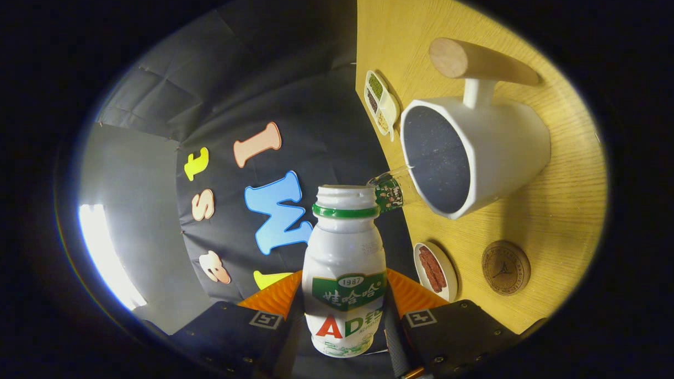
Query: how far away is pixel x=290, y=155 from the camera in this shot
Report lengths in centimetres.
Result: The depth is 78.5 cm.
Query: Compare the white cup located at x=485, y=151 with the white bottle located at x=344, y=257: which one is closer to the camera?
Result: Closer: the white cup
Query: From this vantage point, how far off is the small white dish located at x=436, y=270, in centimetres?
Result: 35.7 cm, roughly.
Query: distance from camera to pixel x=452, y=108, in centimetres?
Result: It's about 6.9 cm away.
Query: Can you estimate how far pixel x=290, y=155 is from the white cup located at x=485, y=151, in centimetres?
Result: My estimate is 78.8 cm.
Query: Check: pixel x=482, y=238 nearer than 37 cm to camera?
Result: Yes
